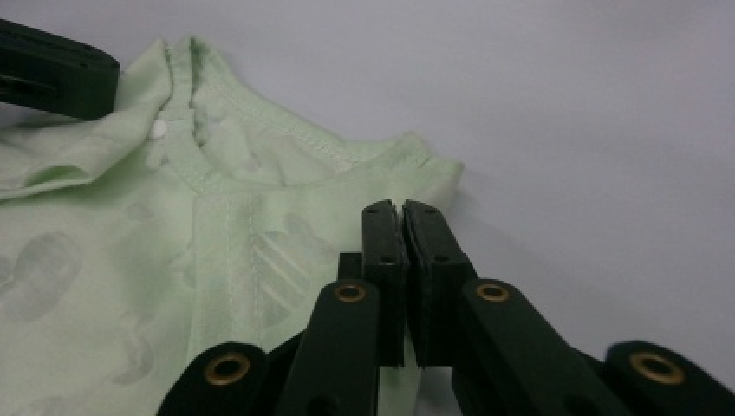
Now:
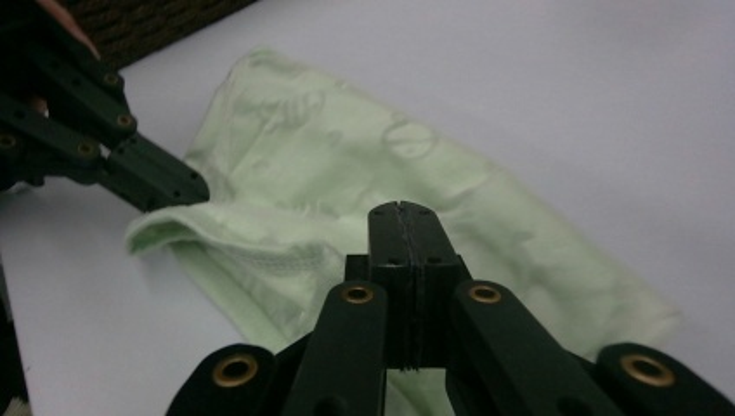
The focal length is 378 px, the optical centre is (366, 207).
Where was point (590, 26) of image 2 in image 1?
[316, 63]
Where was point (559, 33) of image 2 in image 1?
[271, 78]
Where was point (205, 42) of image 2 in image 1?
out of view
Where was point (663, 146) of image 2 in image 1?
hidden
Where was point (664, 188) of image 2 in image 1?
hidden
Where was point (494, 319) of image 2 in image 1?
on the gripper
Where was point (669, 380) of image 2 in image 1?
on the gripper
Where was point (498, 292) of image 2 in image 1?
on the gripper
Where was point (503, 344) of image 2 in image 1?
on the gripper
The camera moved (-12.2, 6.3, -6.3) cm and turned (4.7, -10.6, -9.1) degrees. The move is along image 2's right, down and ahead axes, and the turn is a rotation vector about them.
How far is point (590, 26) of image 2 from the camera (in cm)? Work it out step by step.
Same point in image 1: (316, 63)
Lens distortion: small
Corrected for the turn = (316, 63) rotated by (-4.7, 10.6, 9.1) degrees = (407, 97)
Disparity in x = 407 - 590 = -183 px
Pixels from centre = 407 - 366 = 41 px
Depth = (focal length × move right - pixels from centre × move ahead) / disparity = (378 × (-12.2) - 41 × (-6.3)) / (-183) = (-4611.6 - (-258.3)) / (-183) = -4353.3 / (-183) = 23.8 cm
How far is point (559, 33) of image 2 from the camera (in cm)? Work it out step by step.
Same point in image 1: (271, 78)
Lens distortion: small
Corrected for the turn = (271, 78) rotated by (-4.7, 10.6, 9.1) degrees = (362, 107)
Disparity in x = 362 - 559 = -197 px
Pixels from centre = 362 - 366 = -4 px
Depth = (focal length × move right - pixels from centre × move ahead) / disparity = (378 × (-12.2) - (-4) × (-6.3)) / (-197) = (-4611.6 - 25.2) / (-197) = -4636.8 / (-197) = 23.5 cm
